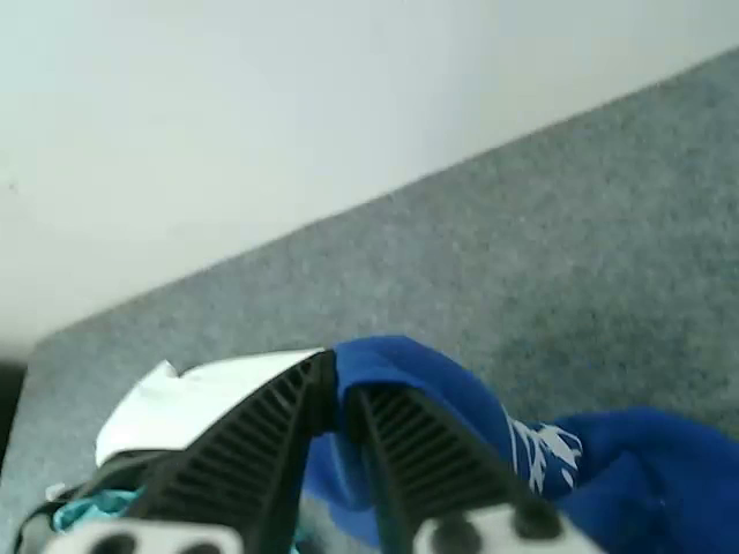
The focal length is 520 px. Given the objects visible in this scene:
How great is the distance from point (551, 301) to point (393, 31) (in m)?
0.254

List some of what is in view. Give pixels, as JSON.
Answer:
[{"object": "shirt", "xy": [404, 361]}]

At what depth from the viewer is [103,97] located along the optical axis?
430 mm

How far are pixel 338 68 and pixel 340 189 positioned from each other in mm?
130

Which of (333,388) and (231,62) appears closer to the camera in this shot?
(333,388)

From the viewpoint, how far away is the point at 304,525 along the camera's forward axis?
0.391 meters

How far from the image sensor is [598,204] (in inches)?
17.55

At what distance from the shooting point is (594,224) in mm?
437

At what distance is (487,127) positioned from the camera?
20.11 inches

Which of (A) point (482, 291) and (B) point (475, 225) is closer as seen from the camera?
(A) point (482, 291)

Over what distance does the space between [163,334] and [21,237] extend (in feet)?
0.549

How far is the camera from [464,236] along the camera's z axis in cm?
48.0

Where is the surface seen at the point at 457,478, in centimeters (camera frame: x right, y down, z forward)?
(1.5, 3.4, 8.7)

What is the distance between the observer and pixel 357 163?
519 millimetres

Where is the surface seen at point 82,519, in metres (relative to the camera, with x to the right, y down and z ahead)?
(-0.198, 0.169, 0.363)

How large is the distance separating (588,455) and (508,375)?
89 millimetres

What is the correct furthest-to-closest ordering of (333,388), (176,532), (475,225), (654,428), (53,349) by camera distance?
(53,349) > (475,225) > (654,428) > (333,388) > (176,532)

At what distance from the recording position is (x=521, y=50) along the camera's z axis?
0.458m
